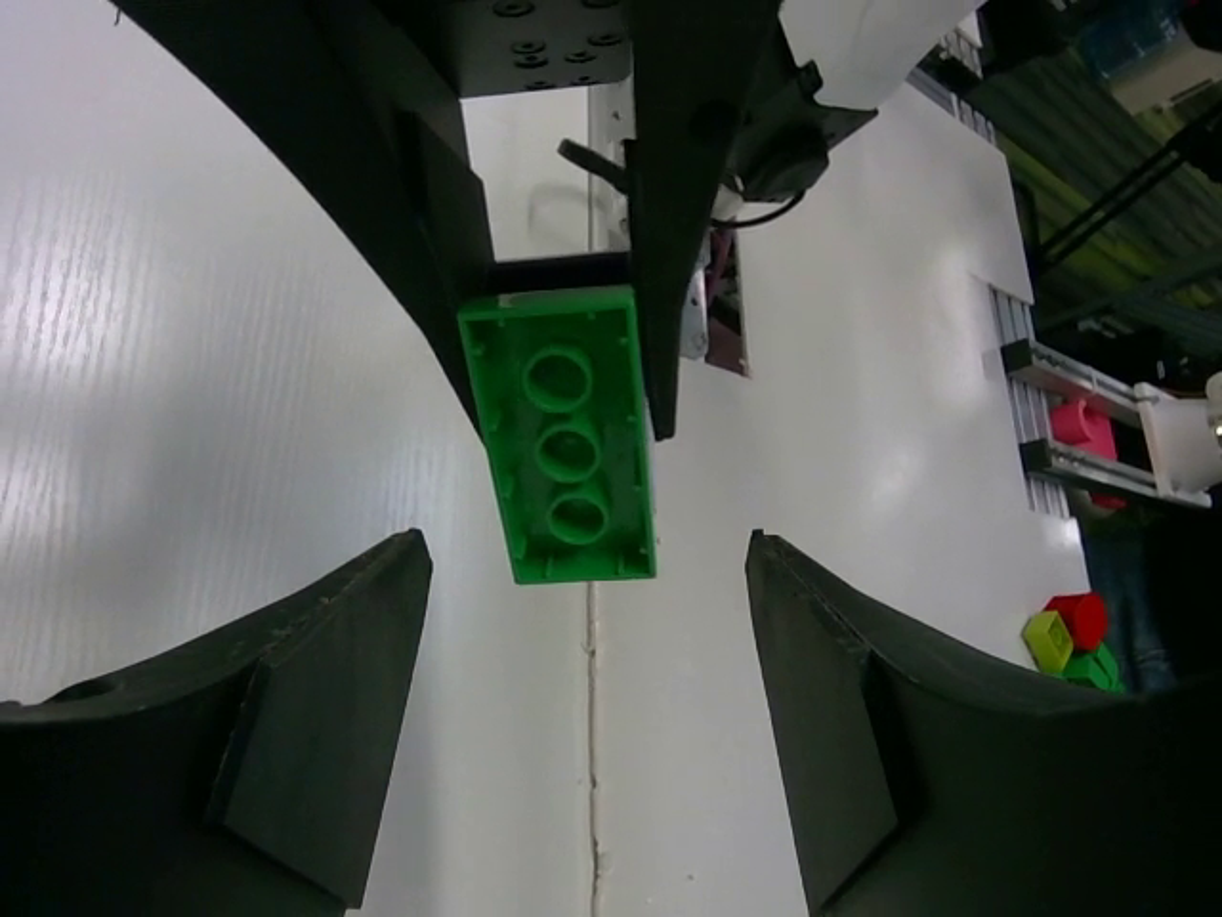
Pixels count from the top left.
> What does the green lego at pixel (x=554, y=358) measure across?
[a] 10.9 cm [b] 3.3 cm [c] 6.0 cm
[b]
